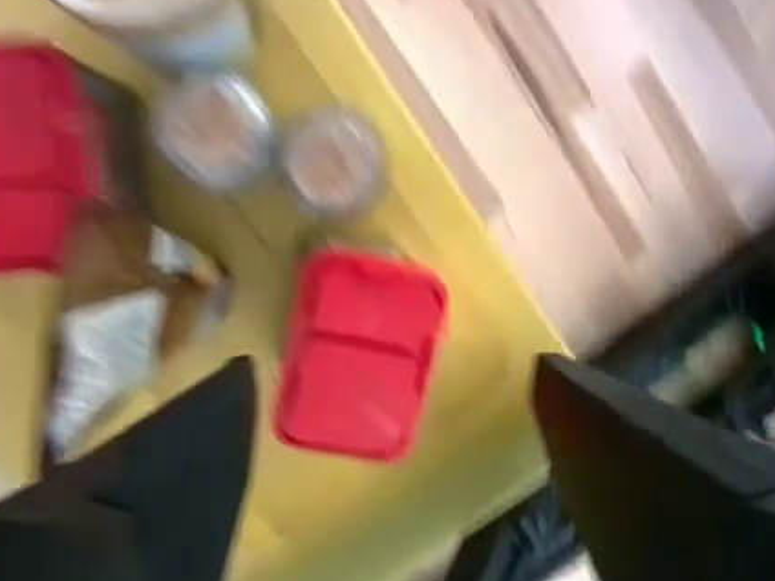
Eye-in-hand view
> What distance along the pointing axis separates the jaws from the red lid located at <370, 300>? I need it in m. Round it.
0.07 meters
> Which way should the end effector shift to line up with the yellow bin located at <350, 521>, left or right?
left
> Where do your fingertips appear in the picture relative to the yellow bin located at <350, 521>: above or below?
above
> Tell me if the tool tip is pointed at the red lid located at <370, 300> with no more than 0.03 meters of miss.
yes
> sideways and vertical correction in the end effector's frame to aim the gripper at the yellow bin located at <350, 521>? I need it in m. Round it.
left: 0.01 meters, down: 0.15 meters
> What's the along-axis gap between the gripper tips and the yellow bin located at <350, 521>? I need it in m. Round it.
0.13 meters
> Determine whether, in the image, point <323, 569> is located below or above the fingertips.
below
